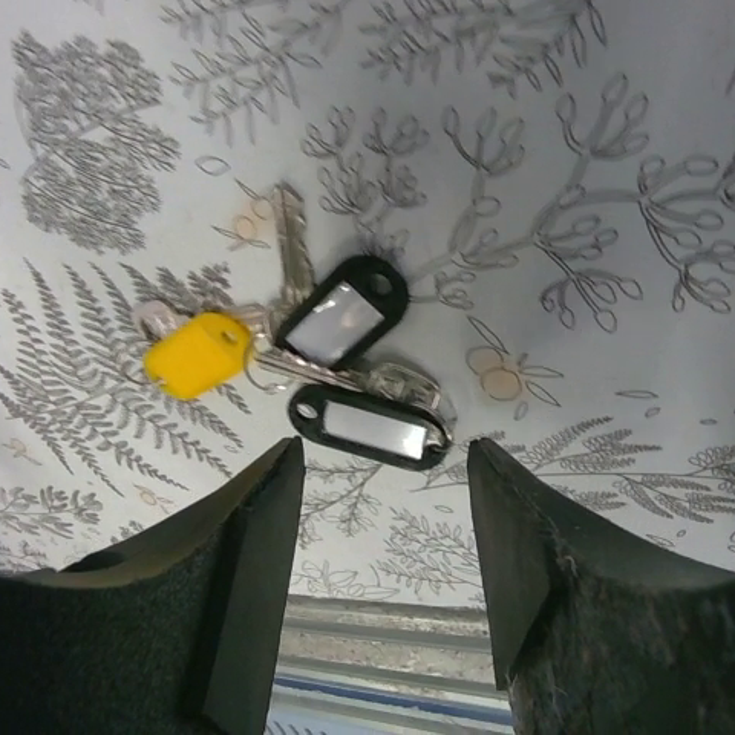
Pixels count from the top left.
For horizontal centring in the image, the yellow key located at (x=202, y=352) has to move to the right.
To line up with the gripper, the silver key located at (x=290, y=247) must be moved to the right in this image.
